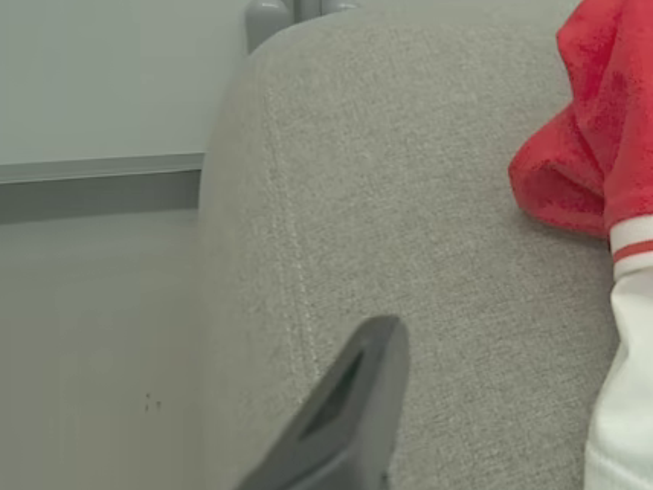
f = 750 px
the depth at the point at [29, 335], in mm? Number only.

715

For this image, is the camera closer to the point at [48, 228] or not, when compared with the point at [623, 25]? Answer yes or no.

No

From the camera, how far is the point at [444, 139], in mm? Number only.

320

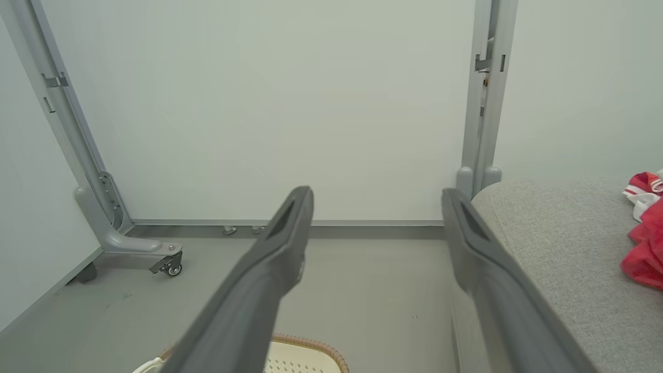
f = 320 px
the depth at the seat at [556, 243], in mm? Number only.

335

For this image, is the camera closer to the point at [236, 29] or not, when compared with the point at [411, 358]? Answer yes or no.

No

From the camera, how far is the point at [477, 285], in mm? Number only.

77

